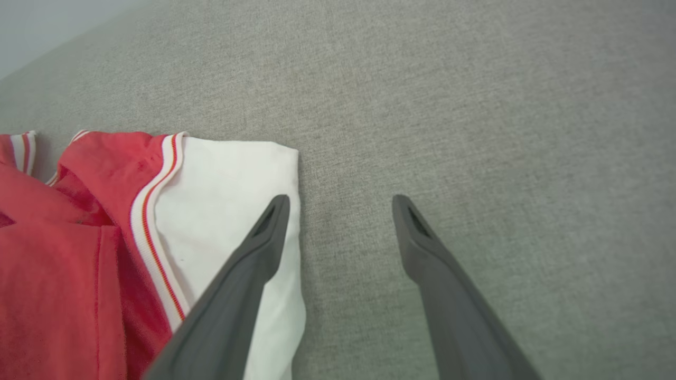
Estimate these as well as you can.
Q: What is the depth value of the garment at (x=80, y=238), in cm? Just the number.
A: 12.3
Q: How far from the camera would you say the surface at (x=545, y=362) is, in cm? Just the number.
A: 10.1
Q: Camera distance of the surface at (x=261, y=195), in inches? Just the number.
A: 5.6
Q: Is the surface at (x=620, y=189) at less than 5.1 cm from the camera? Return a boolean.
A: False
